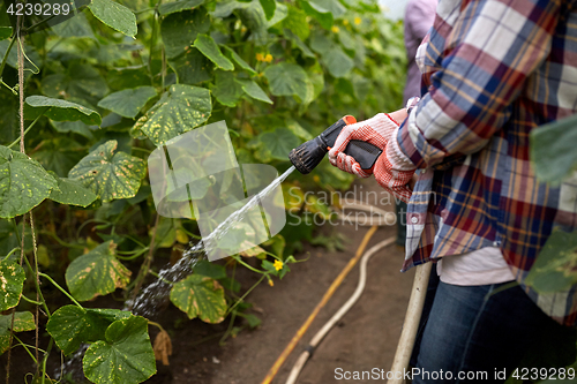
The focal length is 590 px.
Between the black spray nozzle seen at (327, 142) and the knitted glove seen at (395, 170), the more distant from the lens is the black spray nozzle.
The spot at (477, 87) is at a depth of 786 mm.
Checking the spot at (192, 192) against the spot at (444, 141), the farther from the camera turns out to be the spot at (192, 192).
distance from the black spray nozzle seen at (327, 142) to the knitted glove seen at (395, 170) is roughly 222 mm
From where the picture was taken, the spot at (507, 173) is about 825 mm away.
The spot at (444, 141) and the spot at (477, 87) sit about 86 mm from each other.
